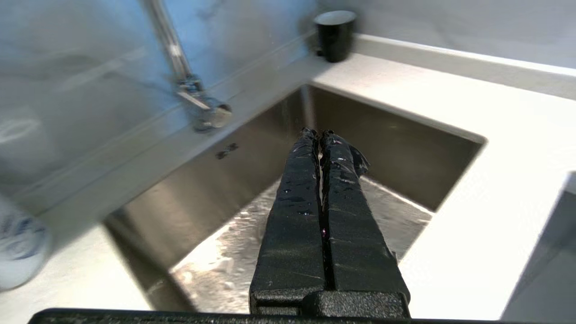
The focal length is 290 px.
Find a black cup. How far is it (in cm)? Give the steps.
Pixel: (335, 33)
Edges: (318, 39), (353, 33)
Apparent size = sqrt((353 - 318)^2 + (39 - 33)^2) = 36 px
Actual size ≈ 8.2 cm
Distance from the camera = focal length * actual size / apparent size = 290 * 8.2 / 36 = 66.1 cm
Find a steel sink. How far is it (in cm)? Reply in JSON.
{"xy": [274, 148], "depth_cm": 69.5}
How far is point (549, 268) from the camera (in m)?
0.54
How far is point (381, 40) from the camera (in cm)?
67.3
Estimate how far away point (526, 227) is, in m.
0.34
